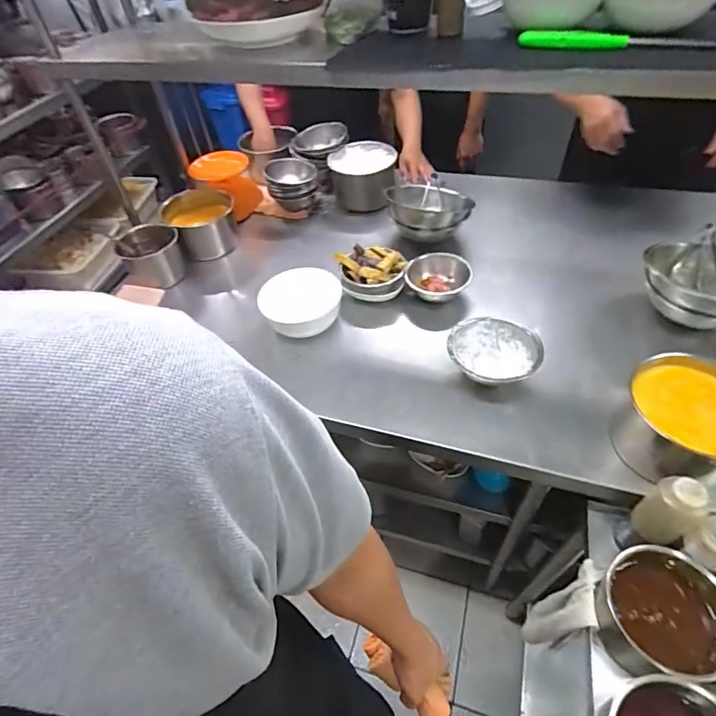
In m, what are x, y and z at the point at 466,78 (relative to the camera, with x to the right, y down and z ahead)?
(0.162, -0.420, 0.667)

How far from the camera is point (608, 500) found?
2.474ft

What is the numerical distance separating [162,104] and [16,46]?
0.471m

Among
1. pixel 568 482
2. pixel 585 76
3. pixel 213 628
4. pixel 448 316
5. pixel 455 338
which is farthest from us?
pixel 448 316

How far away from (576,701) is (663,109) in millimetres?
1481

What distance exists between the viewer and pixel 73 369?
0.430ft

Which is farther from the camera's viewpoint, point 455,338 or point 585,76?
point 455,338

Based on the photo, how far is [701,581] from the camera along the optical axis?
0.594 metres

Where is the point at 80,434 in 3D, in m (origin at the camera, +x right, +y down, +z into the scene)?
(-0.079, 0.022, 0.127)

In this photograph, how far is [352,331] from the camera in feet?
3.278

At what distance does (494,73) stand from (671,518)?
69.1 cm

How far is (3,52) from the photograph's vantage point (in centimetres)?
157.1

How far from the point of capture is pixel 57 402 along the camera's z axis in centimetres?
12.6

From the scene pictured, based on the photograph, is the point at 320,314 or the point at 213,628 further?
the point at 320,314

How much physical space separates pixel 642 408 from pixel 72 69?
1266mm

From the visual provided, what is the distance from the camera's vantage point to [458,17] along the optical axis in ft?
2.468

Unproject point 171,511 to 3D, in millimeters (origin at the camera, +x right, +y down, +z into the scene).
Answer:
(-60, 49, 142)

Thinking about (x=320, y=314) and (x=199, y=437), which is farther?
(x=320, y=314)

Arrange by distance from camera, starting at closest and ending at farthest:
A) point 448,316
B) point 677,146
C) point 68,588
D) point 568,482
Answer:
point 68,588, point 568,482, point 448,316, point 677,146

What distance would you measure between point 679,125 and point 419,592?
1.560 m

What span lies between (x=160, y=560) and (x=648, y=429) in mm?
802

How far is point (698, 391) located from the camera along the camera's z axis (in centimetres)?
72.1

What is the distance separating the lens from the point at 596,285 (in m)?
1.090
